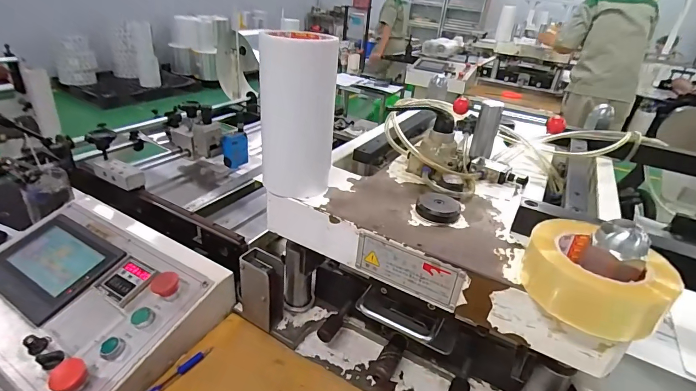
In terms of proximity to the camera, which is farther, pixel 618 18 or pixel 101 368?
pixel 618 18

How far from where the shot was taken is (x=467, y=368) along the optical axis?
546mm

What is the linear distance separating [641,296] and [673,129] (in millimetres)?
2284

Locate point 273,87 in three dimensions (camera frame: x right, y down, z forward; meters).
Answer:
(-0.093, -0.134, 0.462)

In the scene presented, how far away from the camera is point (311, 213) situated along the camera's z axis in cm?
49.9

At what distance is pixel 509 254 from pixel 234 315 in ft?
1.47

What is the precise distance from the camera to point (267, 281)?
536mm

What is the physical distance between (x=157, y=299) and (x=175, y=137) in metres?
0.49

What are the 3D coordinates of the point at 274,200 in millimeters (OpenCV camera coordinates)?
(-103, 7, 526)

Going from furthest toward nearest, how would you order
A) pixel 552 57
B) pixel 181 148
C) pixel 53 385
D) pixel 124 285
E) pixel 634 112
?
pixel 552 57 → pixel 634 112 → pixel 181 148 → pixel 124 285 → pixel 53 385

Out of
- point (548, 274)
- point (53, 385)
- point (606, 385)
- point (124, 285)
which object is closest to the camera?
point (548, 274)

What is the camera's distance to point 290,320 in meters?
0.62

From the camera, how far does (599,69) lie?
2.00 meters

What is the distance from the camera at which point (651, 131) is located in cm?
215.5

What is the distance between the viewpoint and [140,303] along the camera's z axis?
22.14 inches

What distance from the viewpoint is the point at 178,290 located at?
1.869ft

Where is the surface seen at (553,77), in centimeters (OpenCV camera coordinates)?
(138.3, -79.6, 250.6)

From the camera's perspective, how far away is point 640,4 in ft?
6.05

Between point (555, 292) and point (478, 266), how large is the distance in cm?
7.7

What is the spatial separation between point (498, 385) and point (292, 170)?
43.0 centimetres

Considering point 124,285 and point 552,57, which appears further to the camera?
point 552,57

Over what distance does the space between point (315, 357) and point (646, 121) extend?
249.6 cm

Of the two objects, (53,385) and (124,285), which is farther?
(124,285)
